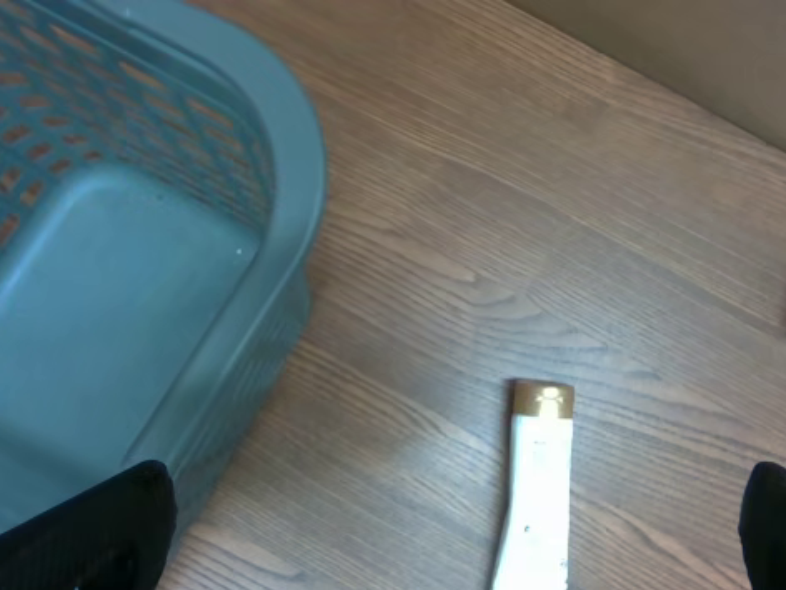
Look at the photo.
What distance is the blue-grey basket at <74, 130> from the robot's fingertips, in cm?

44.1 cm.

